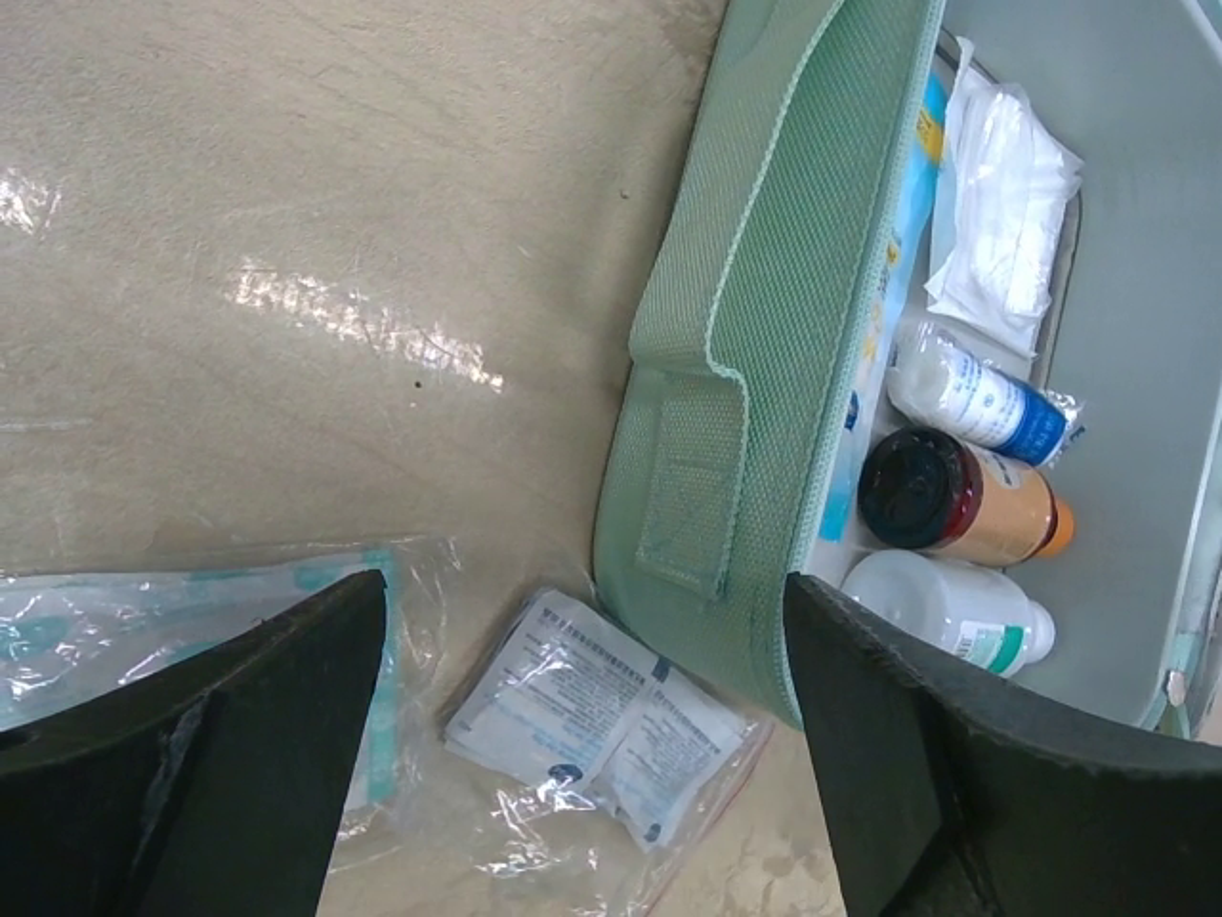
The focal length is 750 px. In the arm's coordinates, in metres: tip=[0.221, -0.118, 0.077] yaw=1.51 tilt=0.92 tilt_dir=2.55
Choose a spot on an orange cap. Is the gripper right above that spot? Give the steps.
Orange cap: at (1066, 524)
Going straight down, the gripper lands at: (458, 536)
Error right in the picture ~ 0.244 m
Error up in the picture ~ -0.011 m
Picture right, in the arm's axes = (cos(yaw), sin(yaw)) = (cos(1.51), sin(1.51)) = (0.061, 0.998)
Picture up, in the arm's axes = (-sin(yaw), cos(yaw)) = (-0.998, 0.061)
Move = error right * picture right + error up * picture up = 0.244 * (0.061, 0.998) + (-0.011) * (-0.998, 0.061) = (0.026, 0.243) m
Target = tip + move = (0.221, -0.118) + (0.026, 0.243) = (0.247, 0.125) m
Distance to move = sqrt(0.026**2 + 0.243**2) = 0.244 m
Lined up (within 0.02 m)? 0.244 >= 0.02, so no
